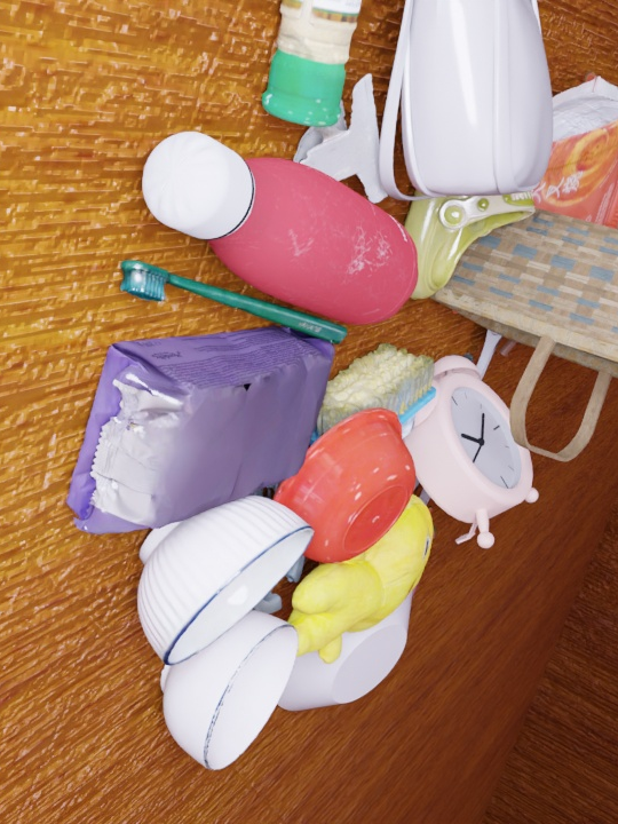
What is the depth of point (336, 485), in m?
0.72
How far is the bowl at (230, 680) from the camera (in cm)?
75.2
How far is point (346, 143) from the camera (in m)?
0.59
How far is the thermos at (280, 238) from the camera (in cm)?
56.3
